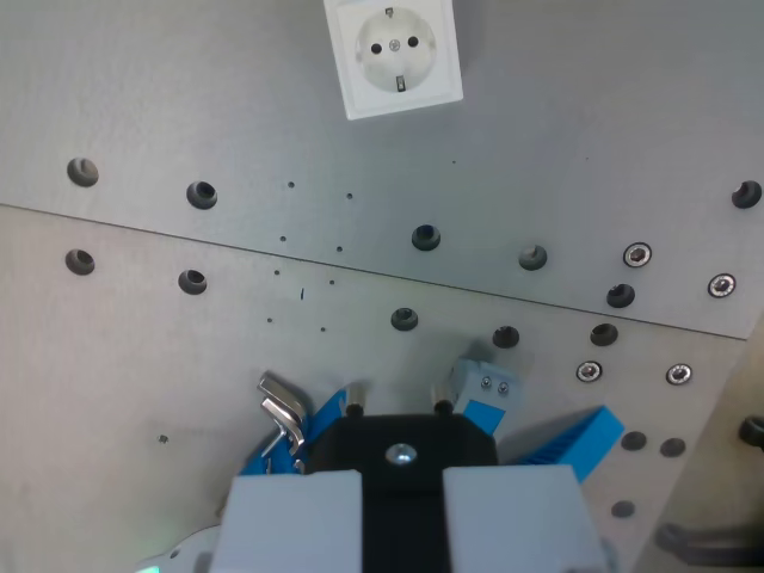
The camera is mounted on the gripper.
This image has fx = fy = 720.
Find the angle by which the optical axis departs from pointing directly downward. approximately 27 degrees
